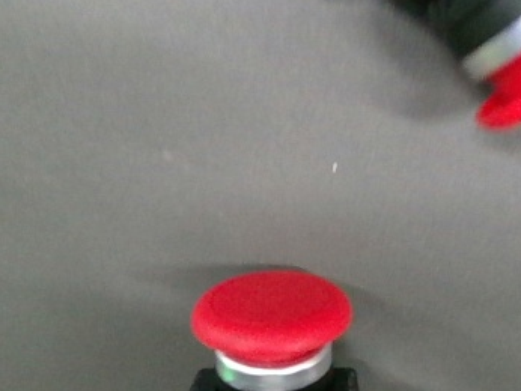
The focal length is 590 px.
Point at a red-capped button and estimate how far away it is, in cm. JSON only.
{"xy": [265, 318], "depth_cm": 13.7}
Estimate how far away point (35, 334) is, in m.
0.172
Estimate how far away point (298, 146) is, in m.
0.151
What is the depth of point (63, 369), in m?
0.175
